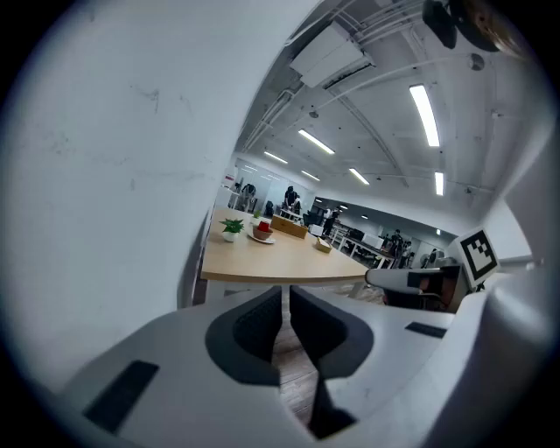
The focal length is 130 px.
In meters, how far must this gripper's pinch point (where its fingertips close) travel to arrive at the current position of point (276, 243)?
0.61

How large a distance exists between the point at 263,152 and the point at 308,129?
7.159ft

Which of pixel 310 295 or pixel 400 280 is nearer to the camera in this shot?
pixel 310 295

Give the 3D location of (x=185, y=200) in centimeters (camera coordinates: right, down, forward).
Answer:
(-19.6, -4.5, 23.0)

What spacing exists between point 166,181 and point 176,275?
10.12 inches

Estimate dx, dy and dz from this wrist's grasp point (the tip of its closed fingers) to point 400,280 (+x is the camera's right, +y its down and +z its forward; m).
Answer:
(0.131, 0.015, 0.009)

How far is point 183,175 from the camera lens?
0.17m

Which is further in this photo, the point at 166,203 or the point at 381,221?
the point at 381,221

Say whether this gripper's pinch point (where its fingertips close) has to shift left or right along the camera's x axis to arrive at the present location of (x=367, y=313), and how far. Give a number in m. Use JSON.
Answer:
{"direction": "right", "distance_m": 0.037}

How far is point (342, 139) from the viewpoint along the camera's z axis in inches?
132.42

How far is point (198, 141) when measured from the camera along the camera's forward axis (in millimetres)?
173

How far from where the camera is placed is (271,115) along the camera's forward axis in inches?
104.38

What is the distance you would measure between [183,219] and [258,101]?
372.2cm

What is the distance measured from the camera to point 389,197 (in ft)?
13.39

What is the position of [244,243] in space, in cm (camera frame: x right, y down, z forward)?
(-16.6, 8.9, 55.6)

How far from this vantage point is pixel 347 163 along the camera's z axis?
4.52 meters

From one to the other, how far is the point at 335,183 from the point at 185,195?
6106 millimetres

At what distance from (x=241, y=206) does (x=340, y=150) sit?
3.97m

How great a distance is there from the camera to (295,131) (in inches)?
150.99

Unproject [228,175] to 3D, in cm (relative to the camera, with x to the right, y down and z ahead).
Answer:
(-120.3, -106.3, 272.3)

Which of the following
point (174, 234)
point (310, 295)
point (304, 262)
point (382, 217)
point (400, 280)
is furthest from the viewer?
point (382, 217)

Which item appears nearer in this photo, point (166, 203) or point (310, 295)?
point (310, 295)

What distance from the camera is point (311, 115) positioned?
2.15 metres

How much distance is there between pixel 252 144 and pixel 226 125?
5.03 meters

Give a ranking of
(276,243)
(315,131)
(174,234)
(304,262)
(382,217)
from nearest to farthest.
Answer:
(174,234) < (304,262) < (276,243) < (315,131) < (382,217)

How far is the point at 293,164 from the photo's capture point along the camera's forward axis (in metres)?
5.31

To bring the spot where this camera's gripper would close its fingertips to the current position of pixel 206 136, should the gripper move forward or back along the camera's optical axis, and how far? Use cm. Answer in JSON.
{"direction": "forward", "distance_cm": 9.5}
